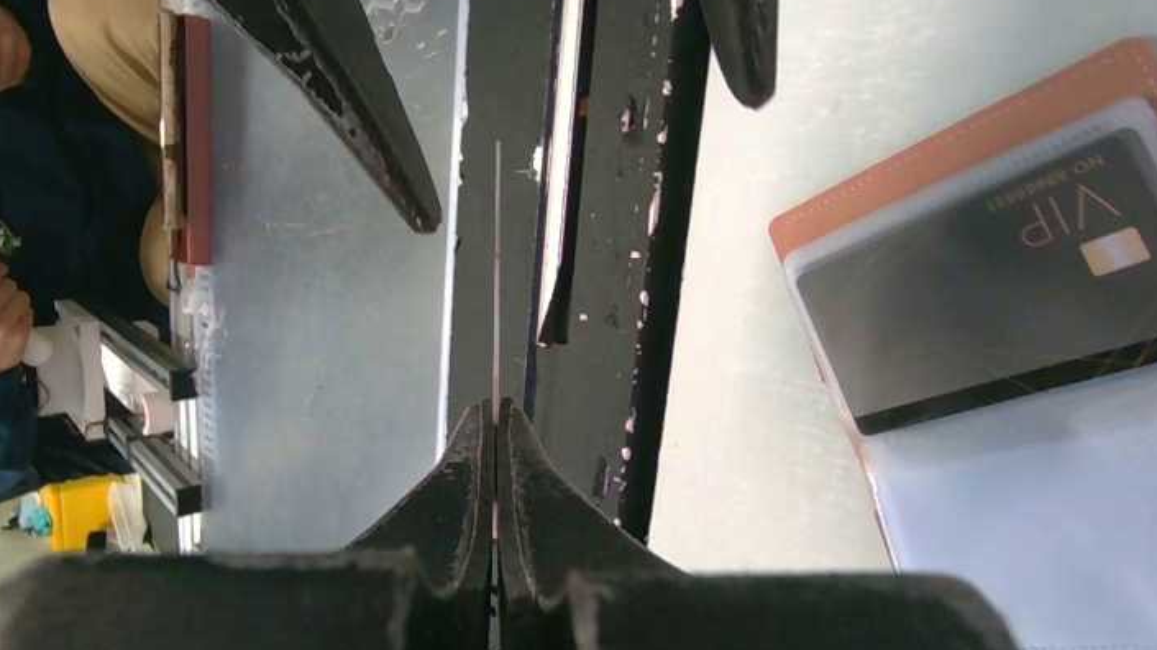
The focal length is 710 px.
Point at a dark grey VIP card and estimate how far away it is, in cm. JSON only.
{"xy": [1016, 296], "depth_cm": 18.2}
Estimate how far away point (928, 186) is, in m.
0.200
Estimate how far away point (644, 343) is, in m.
0.289
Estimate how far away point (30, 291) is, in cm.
90.4
